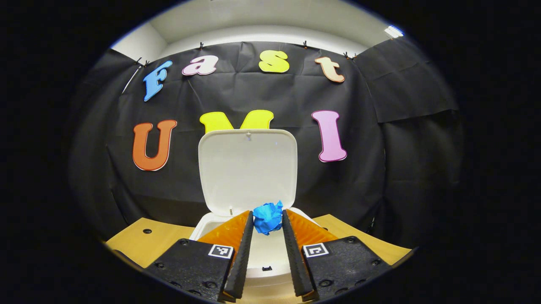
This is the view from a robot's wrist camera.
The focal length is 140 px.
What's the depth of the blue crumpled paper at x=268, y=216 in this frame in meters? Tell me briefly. In this image, the depth of the blue crumpled paper at x=268, y=216 is roughly 0.119 m.
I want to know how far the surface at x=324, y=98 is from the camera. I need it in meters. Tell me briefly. The surface at x=324, y=98 appears at a camera distance of 0.664 m.
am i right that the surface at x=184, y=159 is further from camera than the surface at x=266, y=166 yes
